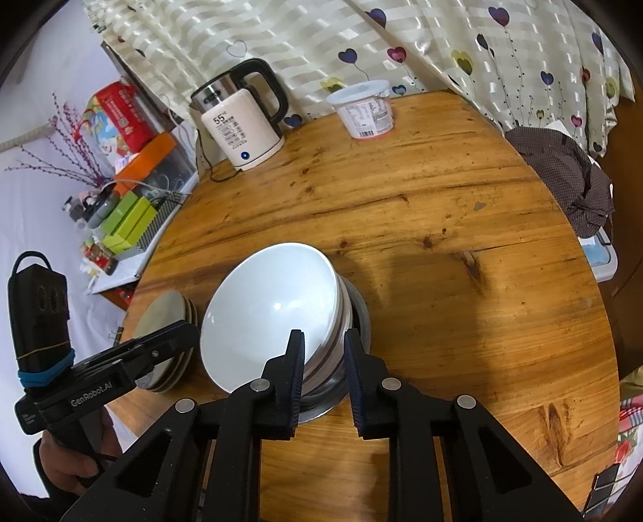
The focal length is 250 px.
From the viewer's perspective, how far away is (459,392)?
140 millimetres

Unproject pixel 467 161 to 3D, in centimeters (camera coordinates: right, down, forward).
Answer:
(19.3, -14.7, 26.1)

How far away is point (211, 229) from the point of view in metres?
0.427

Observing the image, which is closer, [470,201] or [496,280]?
[496,280]

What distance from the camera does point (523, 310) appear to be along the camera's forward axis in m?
0.146

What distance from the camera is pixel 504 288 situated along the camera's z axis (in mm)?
163

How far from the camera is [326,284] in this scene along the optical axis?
0.547 ft

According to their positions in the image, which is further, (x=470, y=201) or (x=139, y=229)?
(x=139, y=229)

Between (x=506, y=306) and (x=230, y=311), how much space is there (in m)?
0.223

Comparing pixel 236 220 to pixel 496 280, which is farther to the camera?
pixel 236 220

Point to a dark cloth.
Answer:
[570, 181]

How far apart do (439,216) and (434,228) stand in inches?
0.69

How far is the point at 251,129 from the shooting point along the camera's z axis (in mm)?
461

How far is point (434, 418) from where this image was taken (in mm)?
64

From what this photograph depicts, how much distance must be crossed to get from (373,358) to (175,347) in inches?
5.36

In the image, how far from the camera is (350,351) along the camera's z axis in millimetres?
103

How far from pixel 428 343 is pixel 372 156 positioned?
11.53 inches

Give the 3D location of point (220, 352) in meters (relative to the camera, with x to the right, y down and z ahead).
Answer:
(-0.073, 0.058, 0.163)
